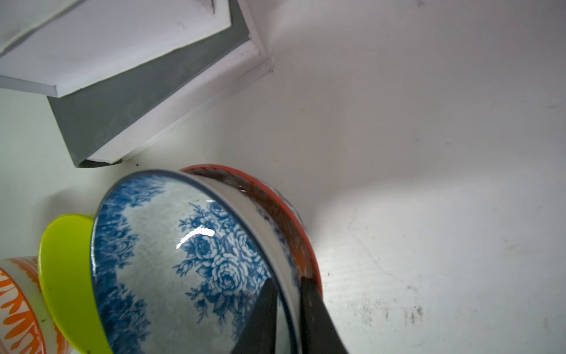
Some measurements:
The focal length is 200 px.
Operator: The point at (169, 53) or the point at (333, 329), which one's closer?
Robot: the point at (333, 329)
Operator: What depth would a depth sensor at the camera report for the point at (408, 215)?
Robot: 12.7 centimeters
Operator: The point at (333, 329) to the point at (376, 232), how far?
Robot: 8.2 centimeters
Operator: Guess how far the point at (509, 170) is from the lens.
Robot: 11.0 centimeters
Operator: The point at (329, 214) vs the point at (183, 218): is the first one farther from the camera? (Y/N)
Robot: Y
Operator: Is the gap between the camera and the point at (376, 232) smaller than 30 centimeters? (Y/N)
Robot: Y
